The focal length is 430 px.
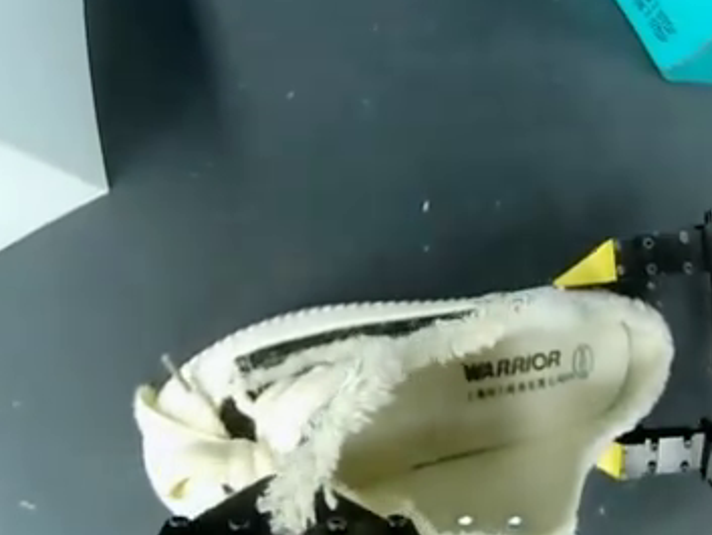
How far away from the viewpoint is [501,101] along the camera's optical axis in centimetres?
23.2

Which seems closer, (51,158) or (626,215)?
(51,158)

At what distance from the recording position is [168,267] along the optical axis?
0.699 ft

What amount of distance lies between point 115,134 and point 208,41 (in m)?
0.081

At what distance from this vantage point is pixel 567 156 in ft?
0.758

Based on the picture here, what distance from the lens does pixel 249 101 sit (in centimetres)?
22.4

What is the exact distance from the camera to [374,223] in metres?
0.221

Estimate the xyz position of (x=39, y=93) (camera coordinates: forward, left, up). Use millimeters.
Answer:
(153, 147, 93)

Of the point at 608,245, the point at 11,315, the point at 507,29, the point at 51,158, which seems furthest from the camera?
the point at 507,29

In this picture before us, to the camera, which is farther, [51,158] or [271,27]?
[271,27]

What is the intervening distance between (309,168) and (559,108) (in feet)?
0.530

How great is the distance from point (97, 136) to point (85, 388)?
0.499 feet

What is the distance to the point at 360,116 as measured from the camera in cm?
22.6

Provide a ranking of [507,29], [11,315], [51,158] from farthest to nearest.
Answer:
[507,29] → [11,315] → [51,158]

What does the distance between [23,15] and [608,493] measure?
439mm

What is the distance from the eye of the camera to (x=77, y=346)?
20.6cm

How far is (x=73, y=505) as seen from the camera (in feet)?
0.640

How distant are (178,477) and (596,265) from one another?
21.6 cm

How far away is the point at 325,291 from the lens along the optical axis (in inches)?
8.50

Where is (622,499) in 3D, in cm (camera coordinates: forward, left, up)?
(21.4, -18.7, -14.2)

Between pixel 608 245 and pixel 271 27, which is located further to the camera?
pixel 271 27

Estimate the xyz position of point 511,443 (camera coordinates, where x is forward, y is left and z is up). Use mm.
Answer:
(192, -81, -84)

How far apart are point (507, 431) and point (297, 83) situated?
21.6 cm
